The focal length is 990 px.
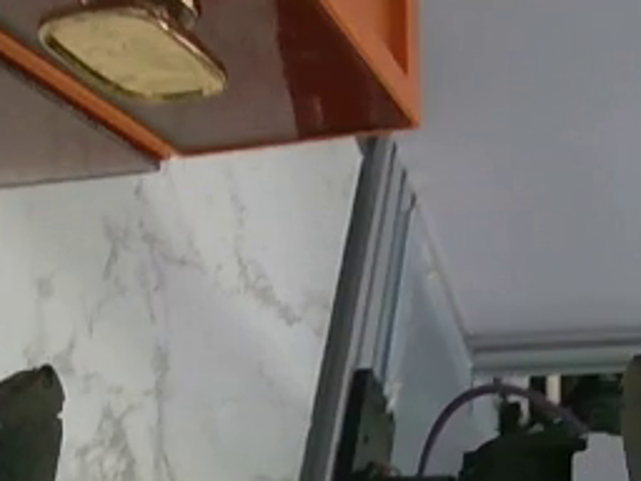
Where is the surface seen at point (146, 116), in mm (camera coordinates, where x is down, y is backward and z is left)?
(-32, -254, 44)

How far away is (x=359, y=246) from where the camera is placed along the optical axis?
0.683 m

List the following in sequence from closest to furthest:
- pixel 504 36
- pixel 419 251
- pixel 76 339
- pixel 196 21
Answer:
1. pixel 196 21
2. pixel 76 339
3. pixel 504 36
4. pixel 419 251

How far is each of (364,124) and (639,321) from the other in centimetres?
71.1

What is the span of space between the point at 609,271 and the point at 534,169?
13.9 cm

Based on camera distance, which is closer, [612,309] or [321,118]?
[321,118]

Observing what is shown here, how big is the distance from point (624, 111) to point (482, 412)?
1.208 ft

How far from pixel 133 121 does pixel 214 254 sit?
0.218 metres

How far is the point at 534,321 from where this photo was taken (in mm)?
929

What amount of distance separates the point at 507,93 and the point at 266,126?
1.642 ft

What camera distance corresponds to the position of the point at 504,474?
1.807 feet

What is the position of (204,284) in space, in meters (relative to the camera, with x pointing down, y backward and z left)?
(0.020, -0.459, 0.054)

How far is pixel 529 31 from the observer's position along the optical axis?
0.682m

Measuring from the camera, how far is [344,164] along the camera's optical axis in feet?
2.181

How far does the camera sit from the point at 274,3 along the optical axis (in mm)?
194

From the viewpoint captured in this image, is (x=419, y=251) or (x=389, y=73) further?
(x=419, y=251)

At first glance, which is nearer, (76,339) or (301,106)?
(301,106)

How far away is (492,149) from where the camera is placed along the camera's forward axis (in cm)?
77.4

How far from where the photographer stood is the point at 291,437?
21.41 inches

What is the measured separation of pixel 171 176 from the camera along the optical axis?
43.9cm

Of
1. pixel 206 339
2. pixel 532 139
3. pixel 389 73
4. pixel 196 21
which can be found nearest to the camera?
pixel 196 21

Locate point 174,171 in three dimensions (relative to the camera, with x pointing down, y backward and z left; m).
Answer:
(-0.031, -0.442, 0.065)

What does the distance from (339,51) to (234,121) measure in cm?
4.8
